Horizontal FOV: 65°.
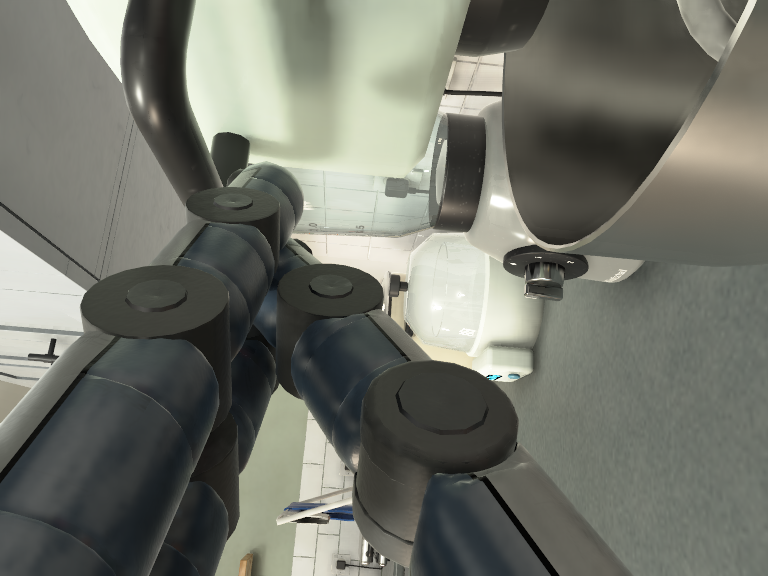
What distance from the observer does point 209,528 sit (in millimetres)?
79

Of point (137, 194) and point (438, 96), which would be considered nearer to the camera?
point (438, 96)

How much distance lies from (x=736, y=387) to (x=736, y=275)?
0.072 metres

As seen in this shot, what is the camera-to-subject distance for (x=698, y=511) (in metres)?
0.415

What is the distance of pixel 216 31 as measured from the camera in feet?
0.434

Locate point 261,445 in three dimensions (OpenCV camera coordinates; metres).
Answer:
(-0.571, 0.734, 2.831)

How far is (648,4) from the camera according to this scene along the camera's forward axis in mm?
267

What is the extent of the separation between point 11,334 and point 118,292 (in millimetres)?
1091

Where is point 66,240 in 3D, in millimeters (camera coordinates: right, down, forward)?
(-327, -49, 625)

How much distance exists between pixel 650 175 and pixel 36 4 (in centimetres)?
58.7

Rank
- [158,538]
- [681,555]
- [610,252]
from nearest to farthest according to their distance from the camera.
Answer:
[158,538] < [610,252] < [681,555]

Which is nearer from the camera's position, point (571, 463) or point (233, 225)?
point (233, 225)

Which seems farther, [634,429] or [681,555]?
[634,429]

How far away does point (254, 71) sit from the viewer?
0.145 meters

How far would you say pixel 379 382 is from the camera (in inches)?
3.21

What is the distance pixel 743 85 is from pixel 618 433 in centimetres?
49.2

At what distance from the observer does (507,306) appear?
0.776 metres

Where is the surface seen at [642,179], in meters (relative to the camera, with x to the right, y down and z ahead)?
(0.106, -0.044, 0.248)

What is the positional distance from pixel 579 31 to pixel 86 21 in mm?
202

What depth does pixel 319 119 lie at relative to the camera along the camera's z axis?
0.536 ft

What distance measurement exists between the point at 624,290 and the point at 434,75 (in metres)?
0.465

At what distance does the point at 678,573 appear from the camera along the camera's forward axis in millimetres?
432

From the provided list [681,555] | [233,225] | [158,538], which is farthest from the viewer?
[681,555]
